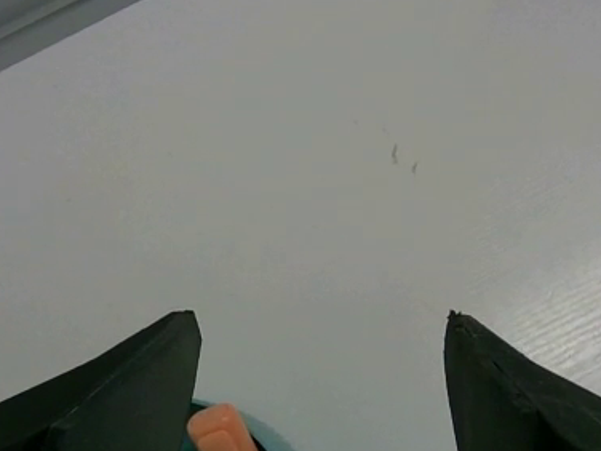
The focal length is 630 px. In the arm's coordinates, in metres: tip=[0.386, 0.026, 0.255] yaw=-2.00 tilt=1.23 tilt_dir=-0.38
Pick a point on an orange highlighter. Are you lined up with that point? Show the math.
Orange highlighter: at (226, 443)
Where the gripper would land if lowered vertically: (396, 422)
Error right in the picture ≈ -0.067 m
Error up in the picture ≈ -0.017 m
Picture right, in the arm's axes = (cos(yaw), sin(yaw)) = (cos(-2.00), sin(-2.00)) = (-0.416, -0.909)
Picture up, in the arm's axes = (-sin(yaw), cos(yaw)) = (0.909, -0.416)
Move = error right * picture right + error up * picture up = -0.067 * (-0.416, -0.909) + (-0.017) * (0.909, -0.416) = (0.012, 0.068) m
Goal = tip + move = (0.386, 0.026) + (0.012, 0.068) = (0.398, 0.094) m
Length of the move = sqrt(0.012^2 + 0.068^2) = 0.069 m
Lined up (within 0.02 m)? 0.069 >= 0.02, so no
